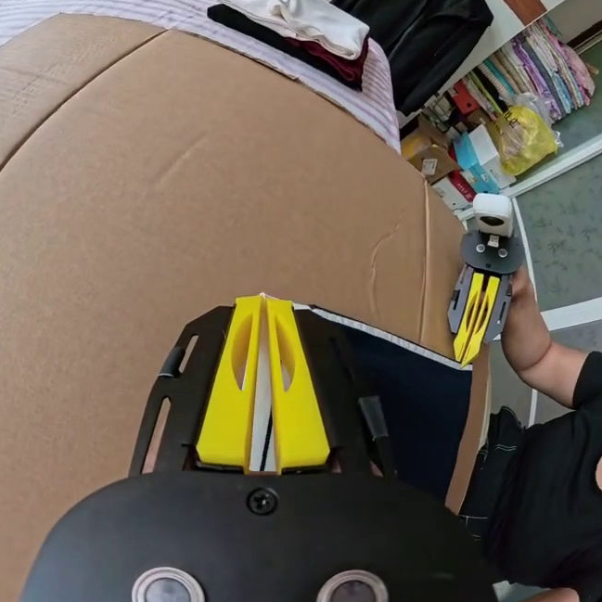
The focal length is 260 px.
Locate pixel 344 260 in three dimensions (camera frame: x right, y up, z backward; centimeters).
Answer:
(5.3, 4.8, -30.9)

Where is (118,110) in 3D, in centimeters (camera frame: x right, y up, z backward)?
(-20.1, 22.5, -20.2)

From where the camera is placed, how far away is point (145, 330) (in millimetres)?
186

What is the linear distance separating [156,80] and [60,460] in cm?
44.4

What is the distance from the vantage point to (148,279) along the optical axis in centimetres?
19.5

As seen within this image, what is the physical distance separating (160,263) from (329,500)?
0.21m

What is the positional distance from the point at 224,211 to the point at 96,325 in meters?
0.16

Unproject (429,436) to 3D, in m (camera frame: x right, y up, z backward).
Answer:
(0.166, -0.166, -0.286)

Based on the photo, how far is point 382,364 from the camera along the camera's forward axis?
0.878 ft

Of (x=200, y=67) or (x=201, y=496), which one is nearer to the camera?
(x=201, y=496)

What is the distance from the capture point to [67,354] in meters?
0.15

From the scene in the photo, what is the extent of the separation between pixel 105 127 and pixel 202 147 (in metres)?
0.12

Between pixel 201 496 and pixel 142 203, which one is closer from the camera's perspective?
pixel 201 496

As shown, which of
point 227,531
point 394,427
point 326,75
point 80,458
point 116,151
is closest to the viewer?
point 227,531

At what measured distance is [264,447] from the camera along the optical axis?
0.636 feet

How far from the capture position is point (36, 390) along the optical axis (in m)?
0.13

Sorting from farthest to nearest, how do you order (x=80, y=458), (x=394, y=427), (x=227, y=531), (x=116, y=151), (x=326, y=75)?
(x=326, y=75)
(x=394, y=427)
(x=116, y=151)
(x=80, y=458)
(x=227, y=531)

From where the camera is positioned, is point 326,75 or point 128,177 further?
point 326,75

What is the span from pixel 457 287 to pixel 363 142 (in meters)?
0.29

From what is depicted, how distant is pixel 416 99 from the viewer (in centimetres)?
125.0

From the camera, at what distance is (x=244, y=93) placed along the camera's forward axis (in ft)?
0.97

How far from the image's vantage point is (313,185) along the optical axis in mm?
312

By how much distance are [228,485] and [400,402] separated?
0.27 meters
